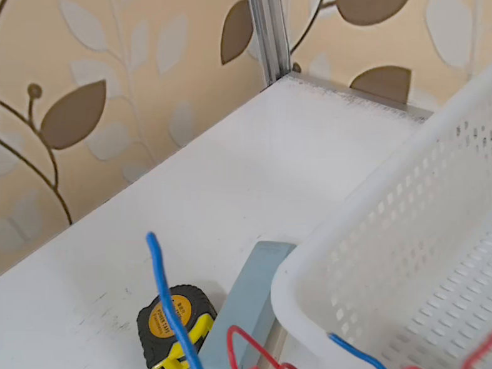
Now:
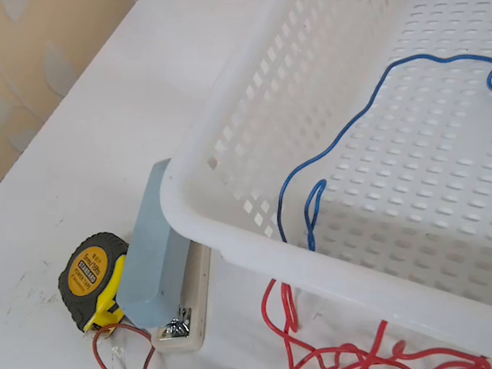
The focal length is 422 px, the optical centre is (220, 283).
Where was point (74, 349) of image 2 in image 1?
out of view
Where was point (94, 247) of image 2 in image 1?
[182, 297]
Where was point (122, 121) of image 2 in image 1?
[230, 187]
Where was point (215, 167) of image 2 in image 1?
[324, 273]
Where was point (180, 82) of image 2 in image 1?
[292, 171]
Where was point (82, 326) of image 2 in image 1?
[151, 365]
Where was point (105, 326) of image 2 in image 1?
out of view
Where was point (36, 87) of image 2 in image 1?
[158, 130]
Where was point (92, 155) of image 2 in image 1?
[194, 208]
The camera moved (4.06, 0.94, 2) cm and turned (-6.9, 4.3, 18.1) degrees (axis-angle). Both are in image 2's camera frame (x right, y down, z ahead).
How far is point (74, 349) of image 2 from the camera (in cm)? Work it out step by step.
In image 1: out of view, so can't triangulate
Estimated depth ≈ 35.9 cm
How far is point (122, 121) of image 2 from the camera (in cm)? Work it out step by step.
In image 1: (230, 187)
Lens distortion: small, but non-square pixels can throw off triangulation
Estimated depth ≈ 47.4 cm
